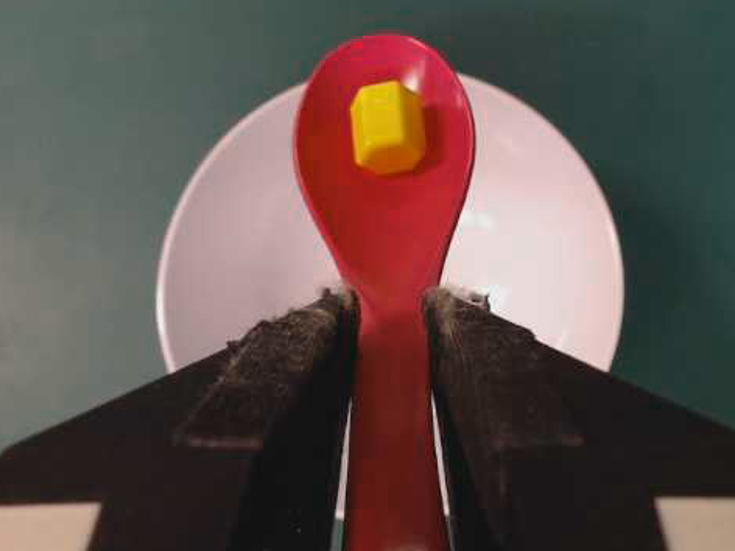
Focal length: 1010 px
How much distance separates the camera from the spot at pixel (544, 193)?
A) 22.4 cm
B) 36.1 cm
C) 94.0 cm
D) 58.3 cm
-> B) 36.1 cm
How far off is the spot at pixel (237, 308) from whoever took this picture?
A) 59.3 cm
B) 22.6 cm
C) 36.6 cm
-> C) 36.6 cm
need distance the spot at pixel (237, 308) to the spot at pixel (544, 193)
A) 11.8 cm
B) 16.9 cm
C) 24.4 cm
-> A) 11.8 cm
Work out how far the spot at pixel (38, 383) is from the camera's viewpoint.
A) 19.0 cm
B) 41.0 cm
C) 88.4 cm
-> B) 41.0 cm
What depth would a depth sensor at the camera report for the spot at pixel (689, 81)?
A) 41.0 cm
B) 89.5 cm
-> A) 41.0 cm
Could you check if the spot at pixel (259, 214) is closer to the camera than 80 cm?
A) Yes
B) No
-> A) Yes
